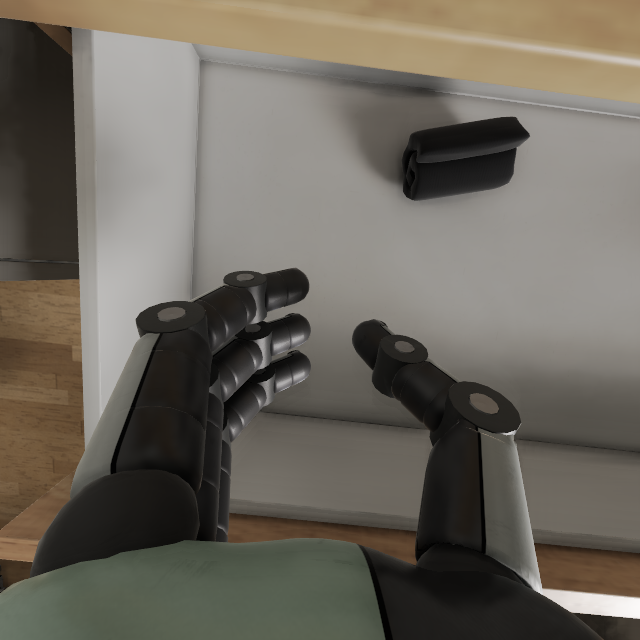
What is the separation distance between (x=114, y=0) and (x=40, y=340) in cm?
145.5

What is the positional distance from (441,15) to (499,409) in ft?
0.460

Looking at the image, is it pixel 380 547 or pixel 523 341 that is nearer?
pixel 380 547

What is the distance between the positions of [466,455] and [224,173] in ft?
1.006

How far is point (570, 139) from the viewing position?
0.271 meters

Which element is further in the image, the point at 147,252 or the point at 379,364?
the point at 147,252

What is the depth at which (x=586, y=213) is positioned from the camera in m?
0.283

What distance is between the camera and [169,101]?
22.1cm

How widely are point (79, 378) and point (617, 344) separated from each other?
1.569m

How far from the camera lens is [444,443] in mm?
77

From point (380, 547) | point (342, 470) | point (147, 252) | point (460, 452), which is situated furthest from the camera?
point (342, 470)

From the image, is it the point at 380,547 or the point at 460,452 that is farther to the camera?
the point at 380,547

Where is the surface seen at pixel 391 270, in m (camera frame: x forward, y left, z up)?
(0.292, -0.077, 0.053)

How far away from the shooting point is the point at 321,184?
0.278 metres

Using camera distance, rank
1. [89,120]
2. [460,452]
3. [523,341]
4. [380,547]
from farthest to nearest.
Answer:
[523,341] > [380,547] > [89,120] > [460,452]

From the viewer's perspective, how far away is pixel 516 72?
0.113 metres

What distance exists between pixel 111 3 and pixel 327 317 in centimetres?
24.6

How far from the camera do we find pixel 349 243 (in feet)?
0.944

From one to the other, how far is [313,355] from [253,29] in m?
0.254

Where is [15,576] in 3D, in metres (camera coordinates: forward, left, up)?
(1.286, 1.437, -1.210)

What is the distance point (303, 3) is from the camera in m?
0.098

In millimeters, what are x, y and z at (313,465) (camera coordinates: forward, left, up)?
(241, 6, -129)

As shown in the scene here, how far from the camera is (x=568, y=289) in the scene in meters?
0.296
